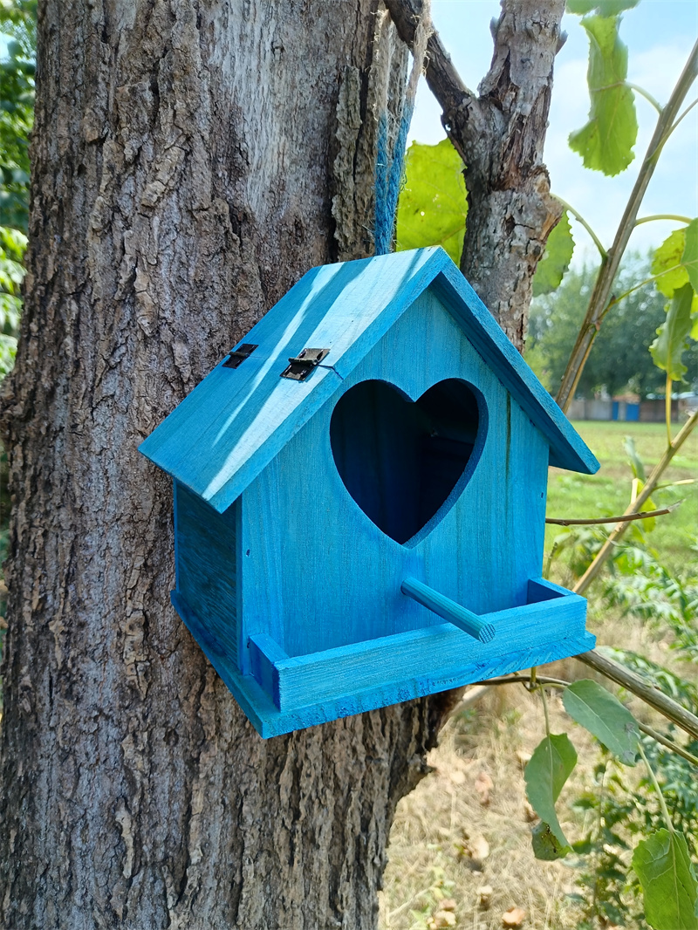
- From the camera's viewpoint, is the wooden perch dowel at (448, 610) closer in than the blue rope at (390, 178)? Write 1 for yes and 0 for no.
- 1
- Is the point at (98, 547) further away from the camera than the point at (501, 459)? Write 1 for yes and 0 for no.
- 1
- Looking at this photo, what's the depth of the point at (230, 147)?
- 376 mm
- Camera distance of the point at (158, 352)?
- 374 mm
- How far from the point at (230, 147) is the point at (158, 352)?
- 101 mm
